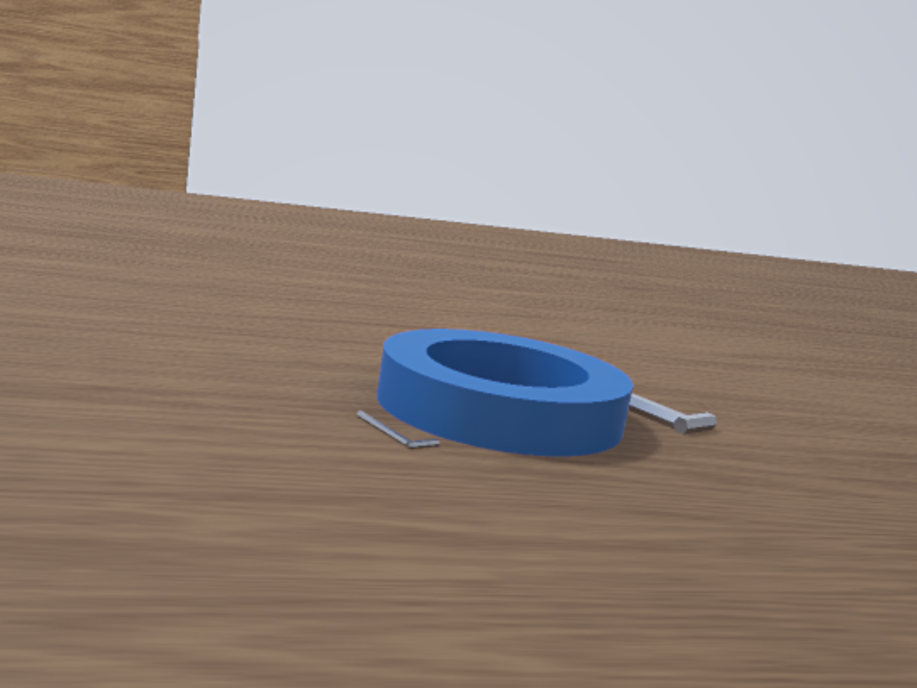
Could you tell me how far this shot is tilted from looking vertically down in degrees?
77
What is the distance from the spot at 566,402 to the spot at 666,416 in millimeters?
92
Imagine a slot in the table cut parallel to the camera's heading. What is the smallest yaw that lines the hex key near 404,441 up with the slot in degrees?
40
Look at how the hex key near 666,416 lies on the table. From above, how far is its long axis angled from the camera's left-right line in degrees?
49
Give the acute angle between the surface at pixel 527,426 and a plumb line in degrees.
0
